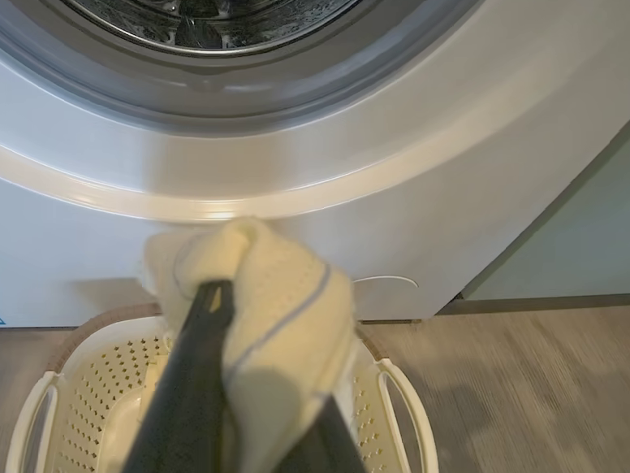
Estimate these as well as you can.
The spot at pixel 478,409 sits 541 millimetres from the camera.
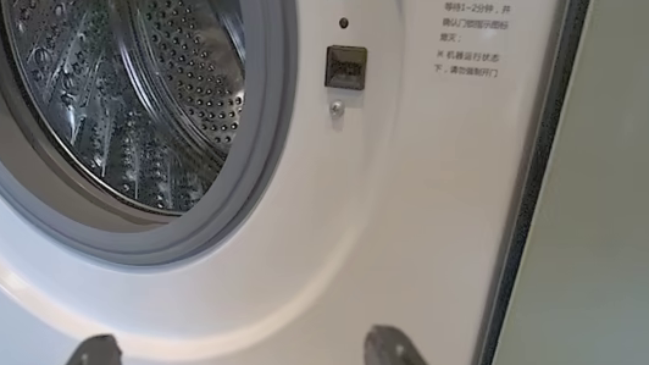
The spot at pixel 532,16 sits 278 millimetres from the camera.
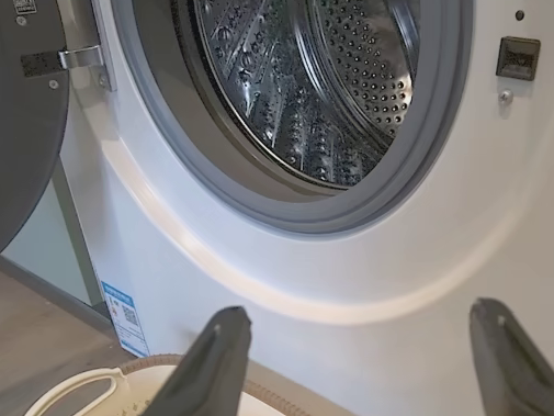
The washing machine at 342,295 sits 458 millimetres from the camera.
